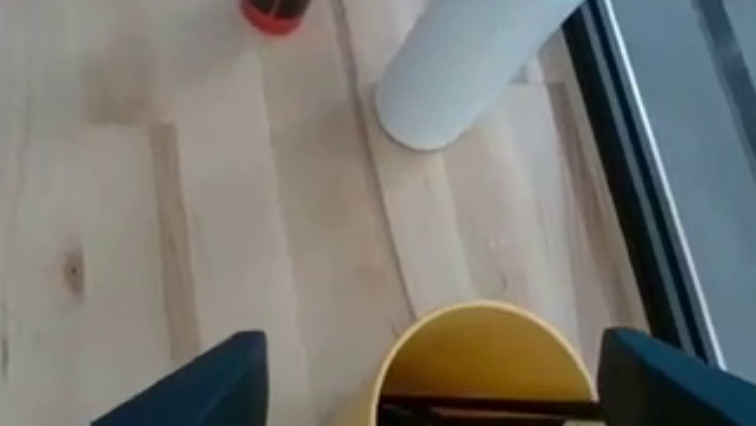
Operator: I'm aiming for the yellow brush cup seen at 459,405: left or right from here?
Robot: right
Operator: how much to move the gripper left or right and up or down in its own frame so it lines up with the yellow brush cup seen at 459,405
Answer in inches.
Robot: 0.8 to the right and 4.2 down
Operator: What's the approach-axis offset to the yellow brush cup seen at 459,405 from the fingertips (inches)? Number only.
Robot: 6.1
